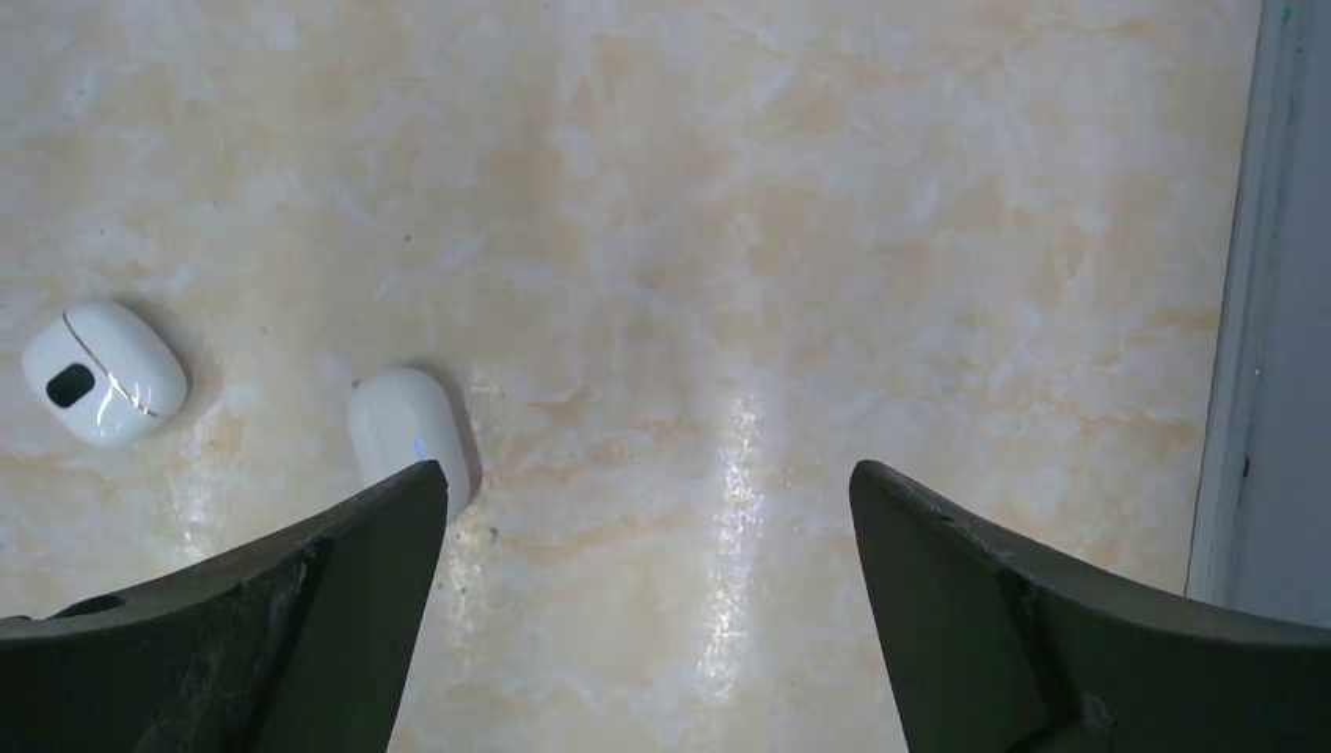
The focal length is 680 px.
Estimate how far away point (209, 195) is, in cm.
27.6
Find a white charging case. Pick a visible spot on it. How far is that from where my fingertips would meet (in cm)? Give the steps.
Where the fingertips would meet: at (647, 475), depth ≈ 14.9 cm
White charging case: at (399, 414), depth ≈ 26.1 cm
Ahead = object depth − fingertip depth = 26.1 − 14.9 = 11.2 cm
Right of the fingertips ≈ -9.9 cm
Down from the fingertips ≈ -0.7 cm
Distance = √(ahead² + right² + down²) = √(11.2² + (-9.9)² + (-0.7)²) = 15.0 cm
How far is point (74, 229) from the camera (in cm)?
27.3
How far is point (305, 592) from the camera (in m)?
0.088
